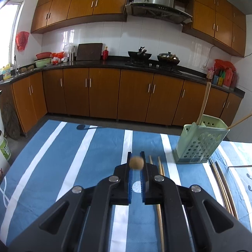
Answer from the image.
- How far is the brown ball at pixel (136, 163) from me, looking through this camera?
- 0.09 m
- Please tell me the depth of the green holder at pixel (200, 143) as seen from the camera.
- 0.28 m
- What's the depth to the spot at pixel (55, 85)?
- 1.39 m
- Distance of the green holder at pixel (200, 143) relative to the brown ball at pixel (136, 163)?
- 0.27 m
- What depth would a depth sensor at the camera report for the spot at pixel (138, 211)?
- 0.21 m
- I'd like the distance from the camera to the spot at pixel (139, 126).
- 1.64 m
